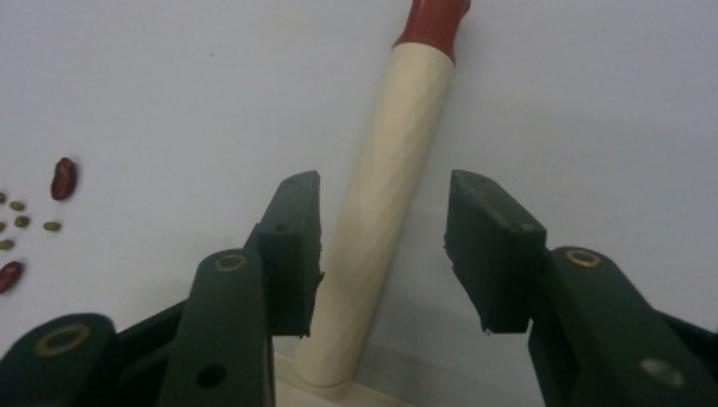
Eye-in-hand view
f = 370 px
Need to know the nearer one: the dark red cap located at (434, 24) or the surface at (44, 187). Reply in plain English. Weighing the dark red cap located at (434, 24) against the surface at (44, 187) for camera distance, the nearer is the dark red cap located at (434, 24).
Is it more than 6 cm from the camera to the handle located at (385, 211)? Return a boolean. True
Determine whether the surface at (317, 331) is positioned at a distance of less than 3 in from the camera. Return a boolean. False
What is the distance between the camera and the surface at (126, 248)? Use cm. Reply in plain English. In this image, the depth of the surface at (126, 248) is roughly 15.0 cm.
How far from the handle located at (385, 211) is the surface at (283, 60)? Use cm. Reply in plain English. The real-world distance between the surface at (283, 60) and the handle located at (385, 211) is approximately 8.0 cm.
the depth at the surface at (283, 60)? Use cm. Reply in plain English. The surface at (283, 60) appears at a camera distance of 15.4 cm.
